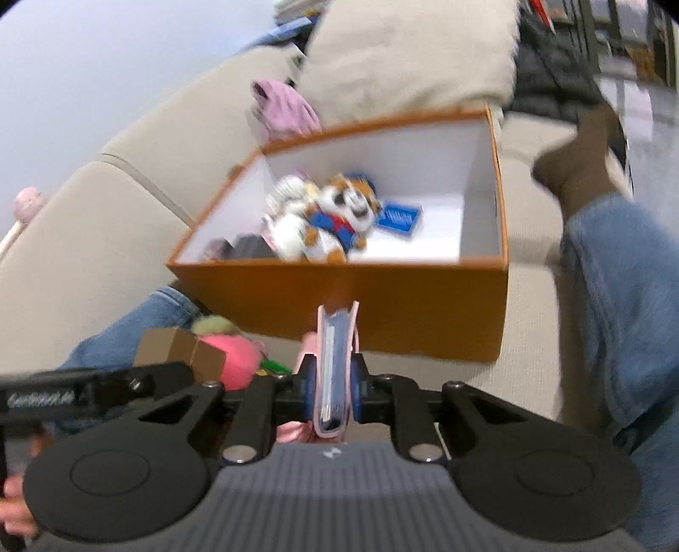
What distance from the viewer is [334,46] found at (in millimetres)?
507

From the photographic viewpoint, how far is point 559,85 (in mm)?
386

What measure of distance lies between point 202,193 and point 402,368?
44.0cm

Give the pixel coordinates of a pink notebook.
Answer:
(335,365)

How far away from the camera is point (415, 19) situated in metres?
0.423

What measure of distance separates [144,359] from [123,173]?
0.406 m

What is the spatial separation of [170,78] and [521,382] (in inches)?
39.05

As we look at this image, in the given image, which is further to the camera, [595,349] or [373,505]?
[595,349]

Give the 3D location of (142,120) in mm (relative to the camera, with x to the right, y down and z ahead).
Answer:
(-373, -321, 467)

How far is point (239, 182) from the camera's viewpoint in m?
0.371

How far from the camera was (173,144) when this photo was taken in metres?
0.477

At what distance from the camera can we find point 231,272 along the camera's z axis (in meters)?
0.250

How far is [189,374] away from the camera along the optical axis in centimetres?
17.0

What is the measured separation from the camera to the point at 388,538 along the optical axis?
0.116 feet

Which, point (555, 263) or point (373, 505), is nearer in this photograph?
point (373, 505)

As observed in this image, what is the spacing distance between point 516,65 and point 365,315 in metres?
0.596

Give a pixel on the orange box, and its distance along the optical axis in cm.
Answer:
[382,306], 21.3 cm

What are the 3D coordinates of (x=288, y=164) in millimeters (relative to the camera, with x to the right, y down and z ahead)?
(-63, -164, 405)

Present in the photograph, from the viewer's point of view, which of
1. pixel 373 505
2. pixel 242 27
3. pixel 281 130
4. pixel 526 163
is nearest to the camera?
pixel 373 505

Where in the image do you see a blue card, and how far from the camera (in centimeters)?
[399, 219], 35.9 centimeters

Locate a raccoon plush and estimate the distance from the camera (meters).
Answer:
(340,212), 0.350 meters
